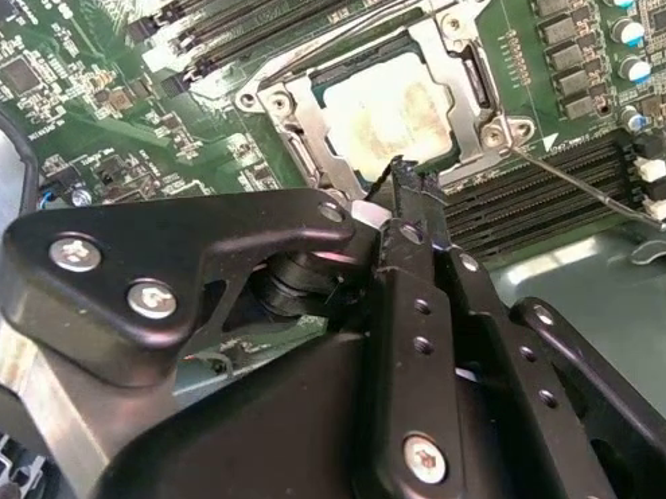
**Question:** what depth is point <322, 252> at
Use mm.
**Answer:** 108 millimetres

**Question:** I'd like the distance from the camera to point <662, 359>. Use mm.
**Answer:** 179 millimetres

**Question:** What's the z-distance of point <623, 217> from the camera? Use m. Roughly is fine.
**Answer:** 0.23 metres

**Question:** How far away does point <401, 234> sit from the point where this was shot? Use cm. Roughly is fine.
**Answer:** 12 centimetres

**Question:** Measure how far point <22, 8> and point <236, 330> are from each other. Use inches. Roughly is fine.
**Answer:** 6 inches

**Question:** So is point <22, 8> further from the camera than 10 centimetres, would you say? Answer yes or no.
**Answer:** yes

